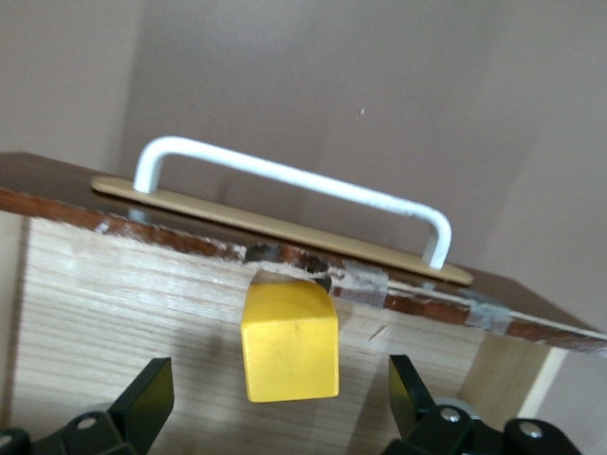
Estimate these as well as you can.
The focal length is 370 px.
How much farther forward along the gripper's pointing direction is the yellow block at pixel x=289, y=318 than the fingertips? approximately 2.2cm
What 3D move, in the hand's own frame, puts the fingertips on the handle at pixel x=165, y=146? 5.6cm to the left, 9.7cm up and 2.4cm forward
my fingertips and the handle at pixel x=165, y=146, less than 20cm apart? yep
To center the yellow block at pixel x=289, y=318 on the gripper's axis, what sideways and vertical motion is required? 0.3cm to the right and 1.3cm up
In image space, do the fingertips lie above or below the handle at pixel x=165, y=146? below
